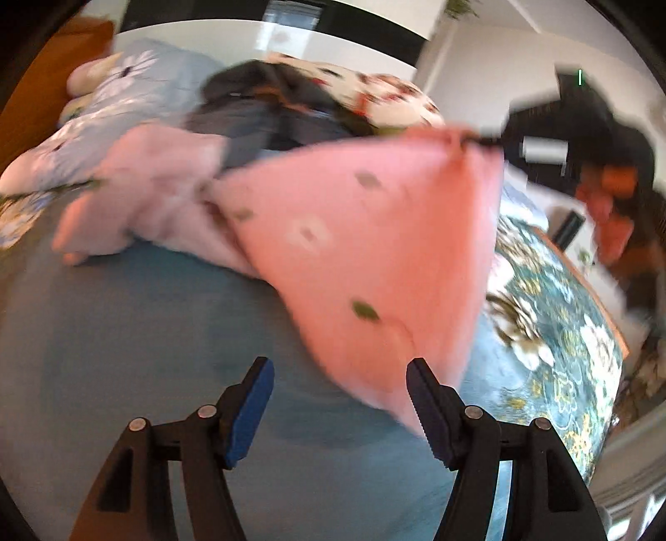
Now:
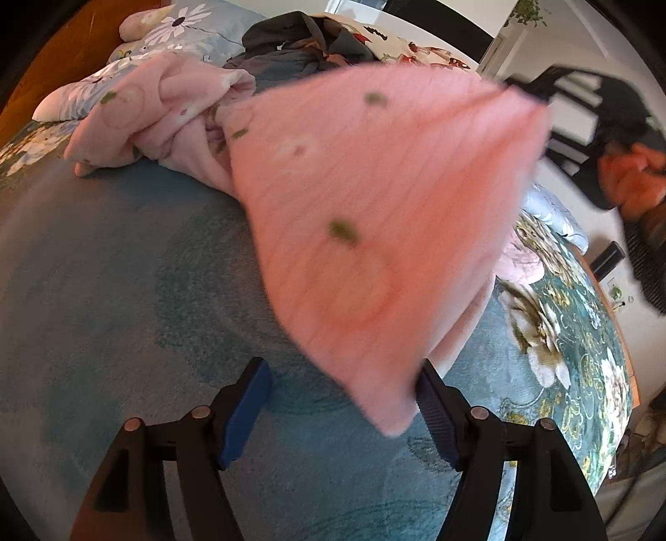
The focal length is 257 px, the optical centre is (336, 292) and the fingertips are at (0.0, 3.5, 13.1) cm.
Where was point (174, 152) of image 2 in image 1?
[172, 233]
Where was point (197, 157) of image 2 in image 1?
[200, 237]
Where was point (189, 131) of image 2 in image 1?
[185, 211]
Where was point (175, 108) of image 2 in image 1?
[165, 189]
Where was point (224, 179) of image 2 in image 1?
[233, 258]
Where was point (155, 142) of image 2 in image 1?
[149, 224]
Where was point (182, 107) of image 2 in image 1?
[173, 187]
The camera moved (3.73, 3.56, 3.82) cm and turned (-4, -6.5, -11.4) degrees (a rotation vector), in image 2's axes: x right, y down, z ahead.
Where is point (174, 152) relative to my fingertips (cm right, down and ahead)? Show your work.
Match in image 1: (172, 233)
Lens distortion: too large to triangulate
Estimated depth ≈ 19.0 cm
Right of the camera ≈ -16.3 cm
Down from the camera ≈ -14.1 cm
Offset = (right, down, depth) - fingertips = (-16.3, -14.1, 19.0) - (0.0, 3.5, 13.1) = (-16.3, -17.6, 5.9) cm
Would the fingertips close on that exact spot? no
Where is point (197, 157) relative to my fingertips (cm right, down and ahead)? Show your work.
Match in image 1: (200, 237)
Lens distortion: too large to triangulate
Estimated depth ≈ 18.9 cm
Right of the camera ≈ -13.0 cm
Down from the camera ≈ -12.7 cm
Offset = (right, down, depth) - fingertips = (-13.0, -12.7, 18.9) - (0.0, 3.5, 13.1) = (-13.0, -16.2, 5.8) cm
Would the fingertips close on that exact spot? no
